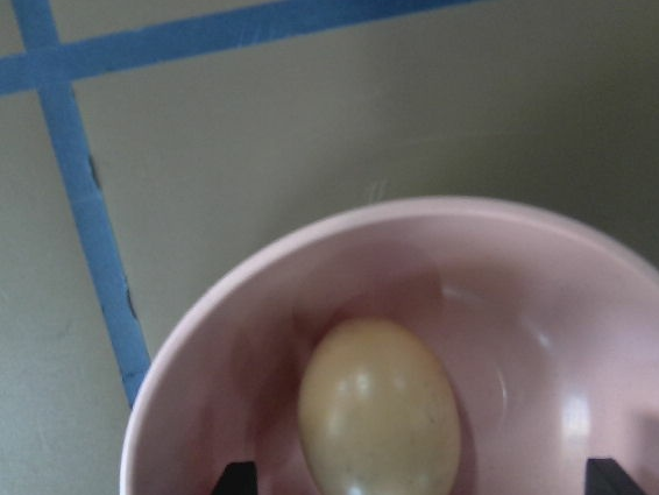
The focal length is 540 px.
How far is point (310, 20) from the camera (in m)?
0.15
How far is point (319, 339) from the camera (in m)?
0.15
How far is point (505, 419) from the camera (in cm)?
16.5
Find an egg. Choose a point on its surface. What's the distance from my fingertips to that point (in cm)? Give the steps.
Where the fingertips would meet: at (417, 473), depth ≈ 16.0 cm
Egg: at (378, 424), depth ≈ 14.0 cm
Forward = object depth − fingertip depth = 14.0 − 16.0 = -2.0 cm
Right of the fingertips ≈ -1.2 cm
Down from the fingertips ≈ -2.0 cm
Distance = √(forward² + right² + down²) = √((-2.0)² + (-1.2)² + (-2.0)²) = 3.1 cm
